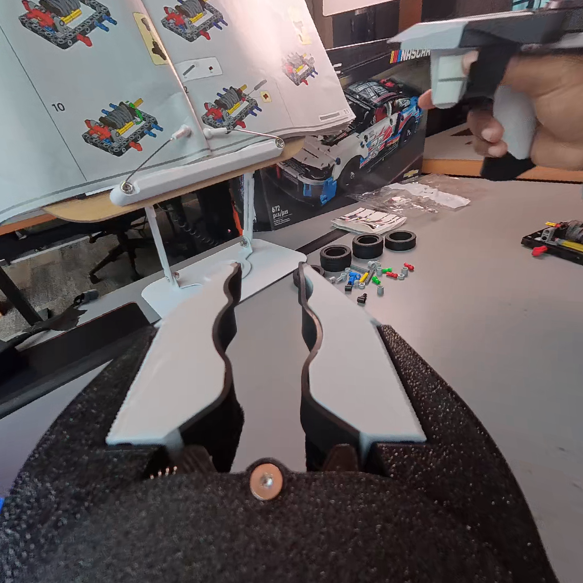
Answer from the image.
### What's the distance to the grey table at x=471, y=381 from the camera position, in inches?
Estimated at 9.3 inches.

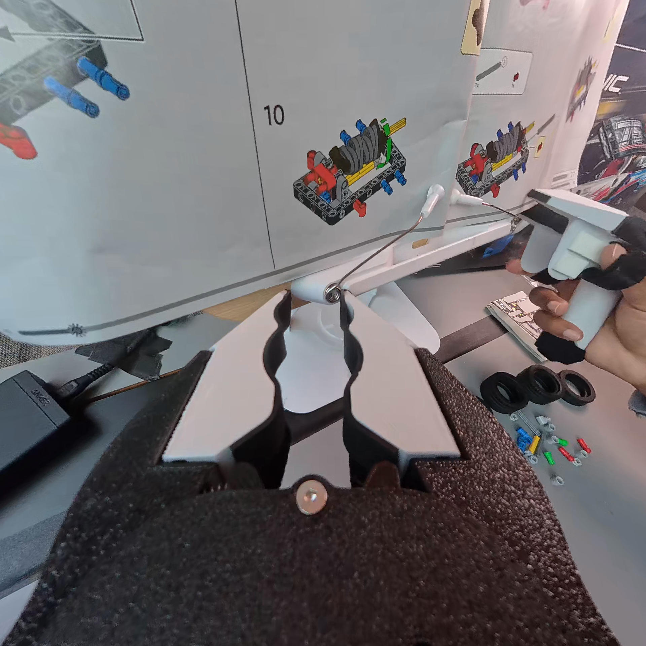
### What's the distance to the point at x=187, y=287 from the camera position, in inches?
Estimated at 4.6 inches.

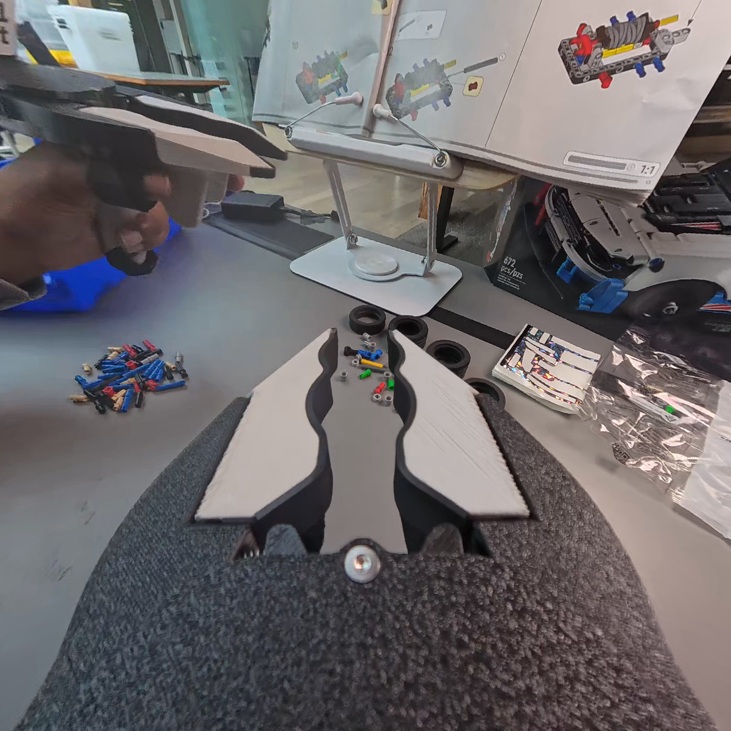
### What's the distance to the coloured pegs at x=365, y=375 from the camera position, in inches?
Estimated at 12.0 inches.

